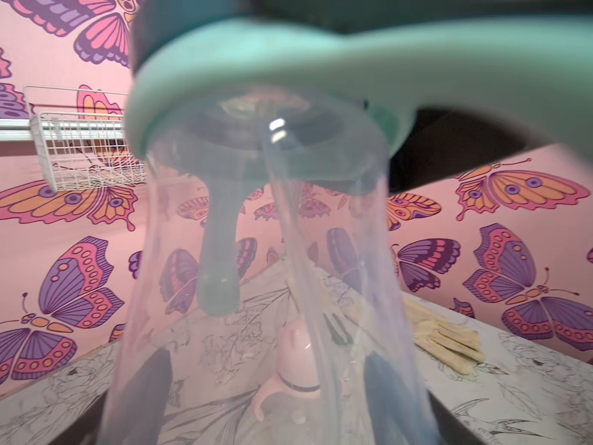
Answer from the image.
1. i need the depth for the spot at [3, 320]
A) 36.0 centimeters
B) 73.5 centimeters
A)
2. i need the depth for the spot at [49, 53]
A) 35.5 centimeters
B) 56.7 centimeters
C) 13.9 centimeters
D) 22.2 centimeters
A)
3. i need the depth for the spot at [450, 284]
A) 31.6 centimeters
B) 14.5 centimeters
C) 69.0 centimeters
C)
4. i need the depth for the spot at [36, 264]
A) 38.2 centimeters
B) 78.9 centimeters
A)
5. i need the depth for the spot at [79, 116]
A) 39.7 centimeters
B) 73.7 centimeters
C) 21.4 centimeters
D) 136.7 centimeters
A)
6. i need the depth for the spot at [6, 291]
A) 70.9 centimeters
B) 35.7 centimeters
B)
